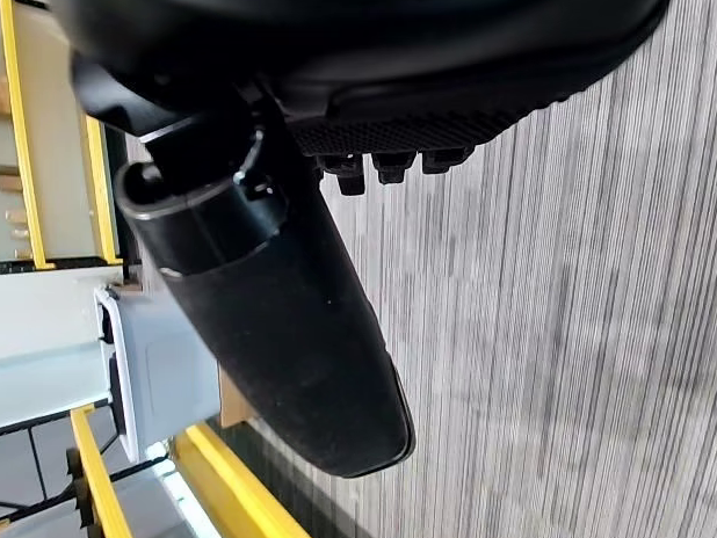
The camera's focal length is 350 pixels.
From where the camera sits, does pixel x=624, y=480 lie nearer than pixel x=335, y=506? -> yes
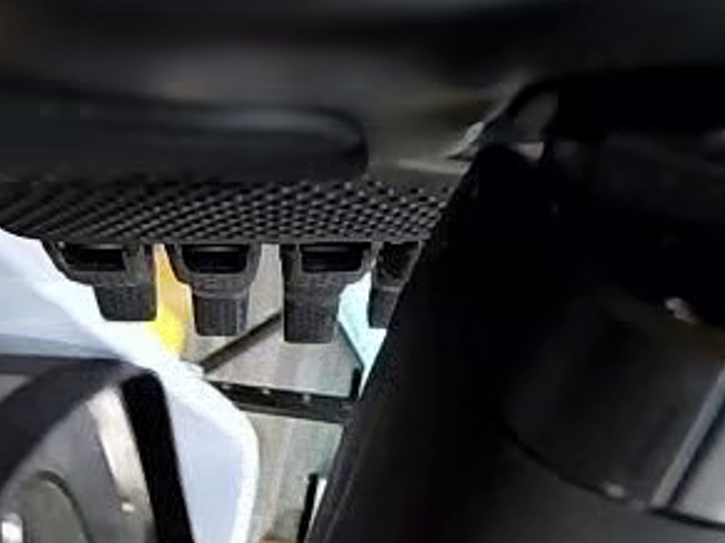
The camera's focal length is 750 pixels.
From where the camera sits, does pixel x=437, y=399 lie nearer than pixel x=51, y=382? -> yes
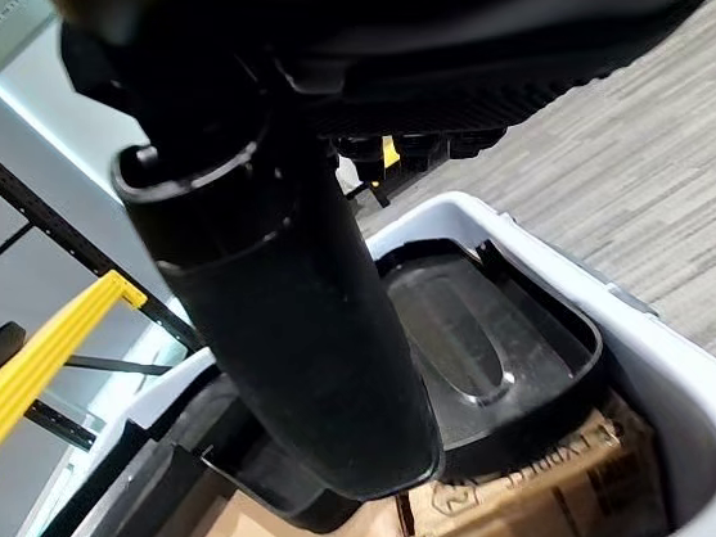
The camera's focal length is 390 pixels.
From where the camera sits, does pixel x=714, y=147 lie nearer than pixel x=477, y=120? -> no
